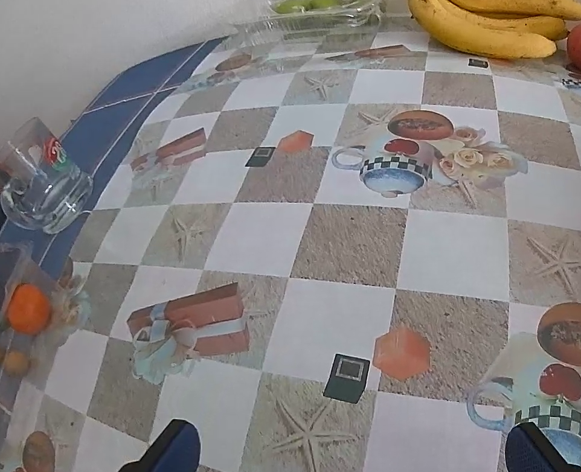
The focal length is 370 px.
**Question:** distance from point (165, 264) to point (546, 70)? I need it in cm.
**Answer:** ~41 centimeters

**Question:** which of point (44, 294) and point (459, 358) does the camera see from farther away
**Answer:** point (44, 294)

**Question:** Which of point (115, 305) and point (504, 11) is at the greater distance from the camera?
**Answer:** point (504, 11)

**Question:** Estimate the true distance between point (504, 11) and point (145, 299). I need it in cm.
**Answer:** ~48 centimeters

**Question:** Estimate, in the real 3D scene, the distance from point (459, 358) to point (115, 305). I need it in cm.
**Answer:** ~25 centimeters

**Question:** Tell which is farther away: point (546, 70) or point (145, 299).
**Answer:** point (546, 70)

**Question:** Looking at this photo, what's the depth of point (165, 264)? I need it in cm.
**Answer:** ~27 centimeters

